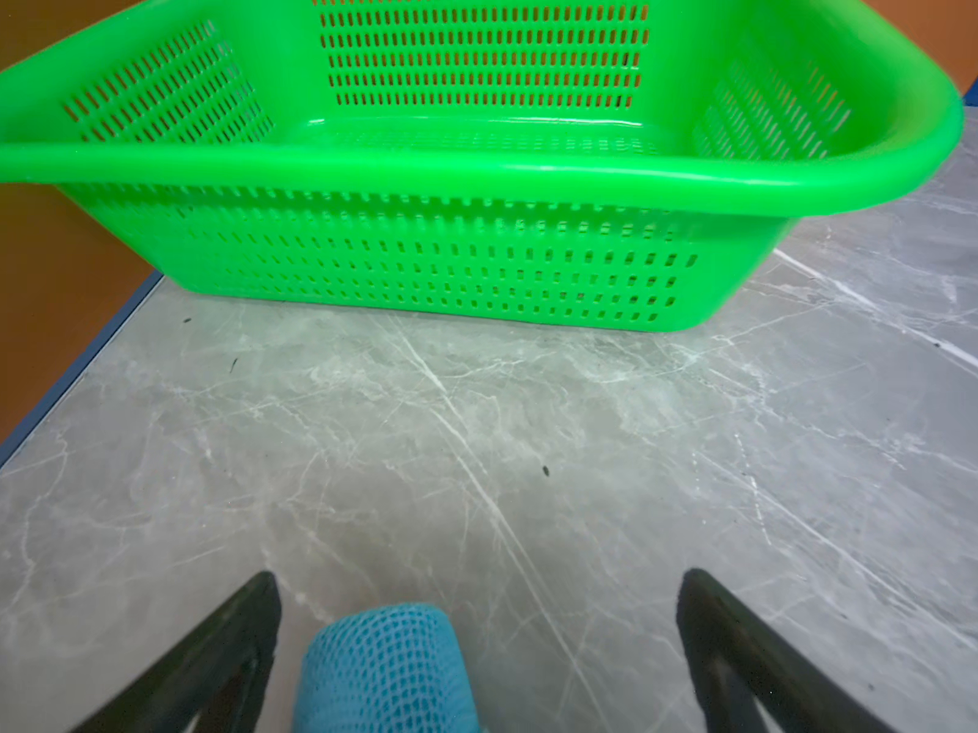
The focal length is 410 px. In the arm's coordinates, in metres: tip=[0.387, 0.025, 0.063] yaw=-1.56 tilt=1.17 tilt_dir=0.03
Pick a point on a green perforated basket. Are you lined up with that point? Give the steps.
Green perforated basket: at (417, 168)
Where the gripper would land if lowered straight down: (490, 631)
Offset right in the image ≈ -0.016 m
Offset up in the image ≈ 0.090 m
Image right, in the arm's axes = (cos(yaw), sin(yaw)) = (cos(-1.56), sin(-1.56)) = (0.011, -1.000)
Image up, in the arm's axes = (-sin(yaw), cos(yaw)) = (1.000, 0.011)
Move = offset right * image right + offset up * image up = -0.016 * (0.011, -1.000) + 0.090 * (1.000, 0.011) = (0.090, 0.017) m
New position = tip + move = (0.387, 0.025) + (0.090, 0.017) = (0.477, 0.042) m
Distance to move = sqrt(0.090^2 + 0.017^2) = 0.092 m
Lined up (within 0.02 m)? 0.092 >= 0.02, so no
